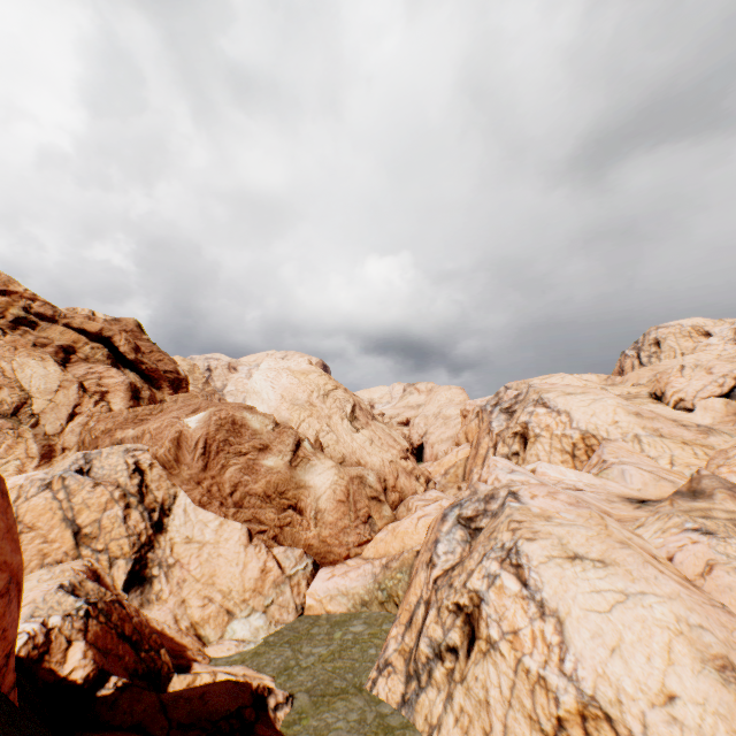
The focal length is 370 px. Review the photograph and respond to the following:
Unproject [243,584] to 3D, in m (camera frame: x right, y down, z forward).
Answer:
(-7.57, 13.15, 22.33)

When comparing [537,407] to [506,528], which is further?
[537,407]

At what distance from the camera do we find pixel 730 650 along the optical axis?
9344 millimetres

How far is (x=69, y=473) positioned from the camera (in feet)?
74.0

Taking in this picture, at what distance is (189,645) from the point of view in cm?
1816

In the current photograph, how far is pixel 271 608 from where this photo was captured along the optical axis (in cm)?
2211

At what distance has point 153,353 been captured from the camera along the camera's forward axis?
158ft

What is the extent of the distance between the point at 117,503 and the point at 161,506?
2.64 m

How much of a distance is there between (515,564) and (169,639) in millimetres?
16978

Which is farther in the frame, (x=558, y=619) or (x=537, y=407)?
(x=537, y=407)

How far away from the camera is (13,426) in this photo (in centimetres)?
2748

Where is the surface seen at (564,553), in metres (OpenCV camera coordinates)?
(6.11, 5.79, 11.47)

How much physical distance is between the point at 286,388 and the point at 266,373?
3716mm

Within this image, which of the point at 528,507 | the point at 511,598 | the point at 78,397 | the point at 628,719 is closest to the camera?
the point at 628,719

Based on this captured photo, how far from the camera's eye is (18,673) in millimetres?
9352

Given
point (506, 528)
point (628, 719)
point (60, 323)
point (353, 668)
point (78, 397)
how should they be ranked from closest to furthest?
point (628, 719) < point (506, 528) < point (353, 668) < point (78, 397) < point (60, 323)

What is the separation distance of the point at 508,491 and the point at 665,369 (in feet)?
139

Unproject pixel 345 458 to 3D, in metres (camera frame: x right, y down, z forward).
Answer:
(-2.07, 8.33, 33.94)

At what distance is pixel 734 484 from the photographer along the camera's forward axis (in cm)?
1848

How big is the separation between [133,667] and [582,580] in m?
15.8

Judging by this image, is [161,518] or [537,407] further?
[537,407]

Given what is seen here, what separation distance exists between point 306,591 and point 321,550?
325 centimetres

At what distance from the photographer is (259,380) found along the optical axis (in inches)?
1581
